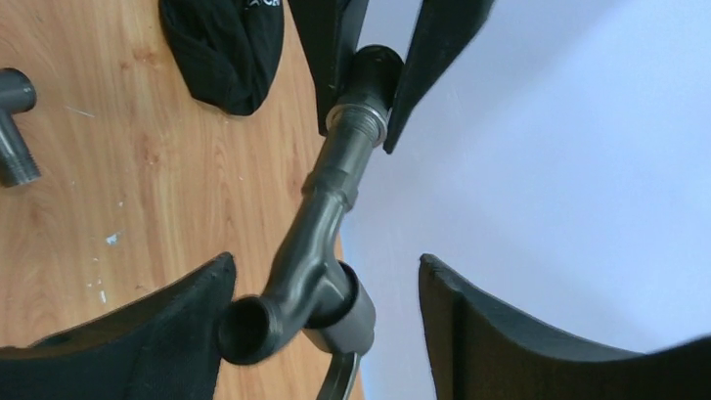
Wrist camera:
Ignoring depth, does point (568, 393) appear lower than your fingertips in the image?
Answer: yes
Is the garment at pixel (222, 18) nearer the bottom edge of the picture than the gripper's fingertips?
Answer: no
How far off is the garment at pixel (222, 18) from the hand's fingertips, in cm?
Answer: about 38.6 centimeters
